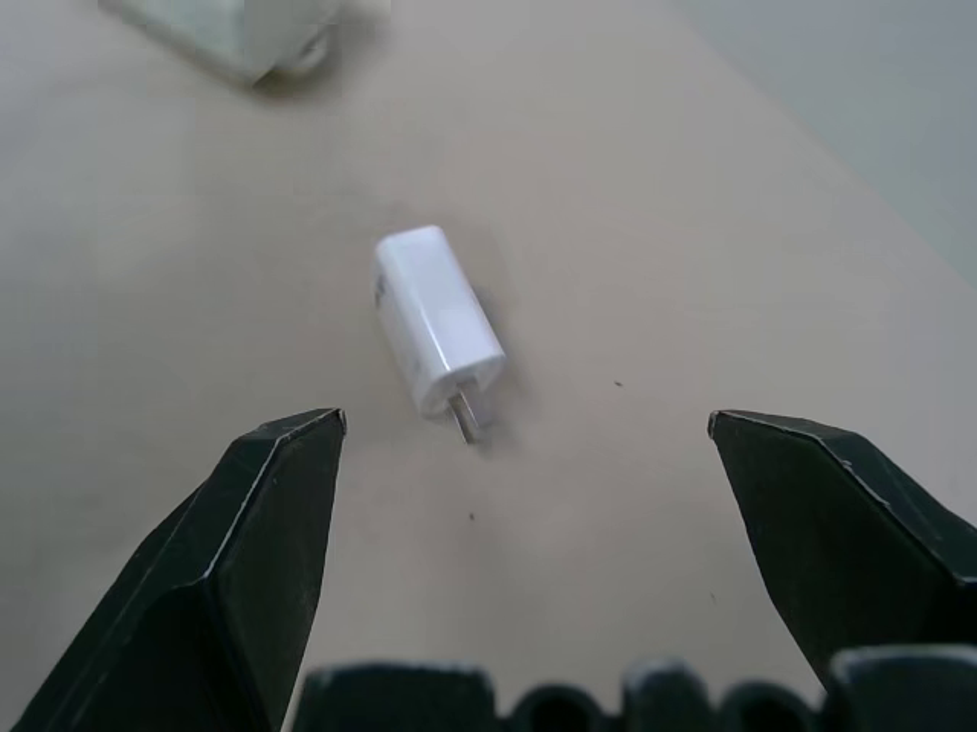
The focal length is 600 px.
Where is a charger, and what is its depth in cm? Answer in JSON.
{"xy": [438, 325], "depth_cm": 17.6}
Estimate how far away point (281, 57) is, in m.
0.237
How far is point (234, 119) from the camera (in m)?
0.221
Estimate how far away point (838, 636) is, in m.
0.071
